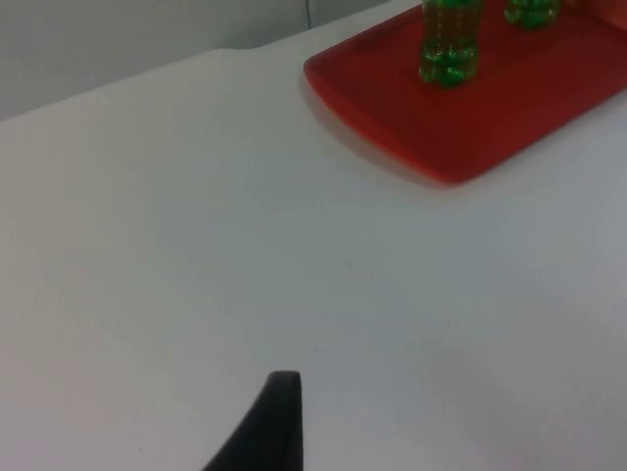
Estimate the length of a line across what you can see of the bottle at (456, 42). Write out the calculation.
Physical size: about 5.6 cm
Edge pixels: (423, 41), (477, 44)
Apparent size = sqrt((477 - 423)^2 + (44 - 41)^2) = 54 px
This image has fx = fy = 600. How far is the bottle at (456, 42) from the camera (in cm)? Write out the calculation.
Depth = focal length * physical size / apparent size = 600 * 5.6 / 54 = 62.2 cm
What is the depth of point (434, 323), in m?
0.463
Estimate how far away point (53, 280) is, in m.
0.528
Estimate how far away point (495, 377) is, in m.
0.430
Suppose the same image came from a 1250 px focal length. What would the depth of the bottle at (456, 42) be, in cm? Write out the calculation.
Depth = focal length * physical size / apparent size = 1250 * 5.6 / 54 = 129.6 cm
